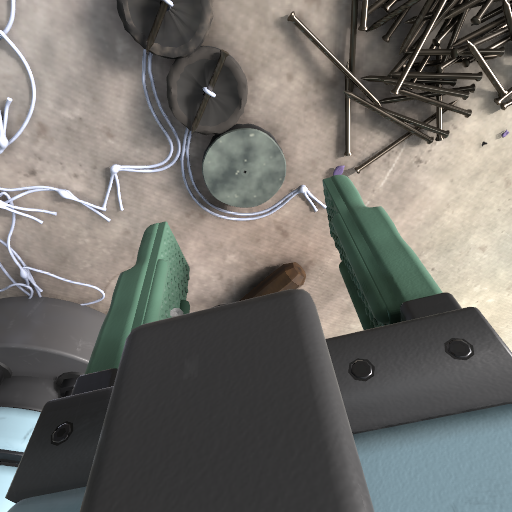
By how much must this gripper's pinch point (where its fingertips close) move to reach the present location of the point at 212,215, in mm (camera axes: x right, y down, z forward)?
(-26, -13, 76)

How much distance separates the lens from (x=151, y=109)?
0.189 metres

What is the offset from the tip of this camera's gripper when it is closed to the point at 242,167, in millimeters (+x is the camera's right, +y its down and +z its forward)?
(-6, -37, 45)

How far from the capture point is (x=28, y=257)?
0.243m

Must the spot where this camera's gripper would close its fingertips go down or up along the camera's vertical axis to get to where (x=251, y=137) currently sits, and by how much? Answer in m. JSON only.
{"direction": "up", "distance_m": 0.051}

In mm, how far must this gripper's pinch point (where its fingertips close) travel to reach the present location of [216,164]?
61

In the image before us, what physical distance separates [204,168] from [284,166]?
4.6 centimetres

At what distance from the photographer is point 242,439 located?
40 mm

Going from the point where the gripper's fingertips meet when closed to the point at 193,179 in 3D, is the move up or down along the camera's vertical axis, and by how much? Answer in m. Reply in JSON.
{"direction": "up", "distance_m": 0.033}

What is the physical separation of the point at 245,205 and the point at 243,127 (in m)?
0.046

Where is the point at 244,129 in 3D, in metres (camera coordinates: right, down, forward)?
(-0.006, -0.067, 0.190)

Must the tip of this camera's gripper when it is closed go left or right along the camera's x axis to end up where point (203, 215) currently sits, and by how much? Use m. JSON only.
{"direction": "left", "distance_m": 0.032}

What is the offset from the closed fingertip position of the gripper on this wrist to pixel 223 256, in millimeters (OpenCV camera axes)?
(-21, 13, 97)

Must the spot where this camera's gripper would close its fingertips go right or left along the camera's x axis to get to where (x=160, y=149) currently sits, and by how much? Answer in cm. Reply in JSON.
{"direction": "left", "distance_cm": 5.3}

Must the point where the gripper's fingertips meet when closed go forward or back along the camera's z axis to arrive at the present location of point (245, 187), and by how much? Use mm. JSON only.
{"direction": "forward", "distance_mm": 53}

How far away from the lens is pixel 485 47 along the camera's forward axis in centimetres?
18.5

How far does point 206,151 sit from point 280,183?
46 millimetres

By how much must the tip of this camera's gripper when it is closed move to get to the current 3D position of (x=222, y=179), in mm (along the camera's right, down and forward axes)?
(-17, -31, 49)

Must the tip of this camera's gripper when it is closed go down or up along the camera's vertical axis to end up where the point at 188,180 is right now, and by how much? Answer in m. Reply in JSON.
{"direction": "up", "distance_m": 0.033}

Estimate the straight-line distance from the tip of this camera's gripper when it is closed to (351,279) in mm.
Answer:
51
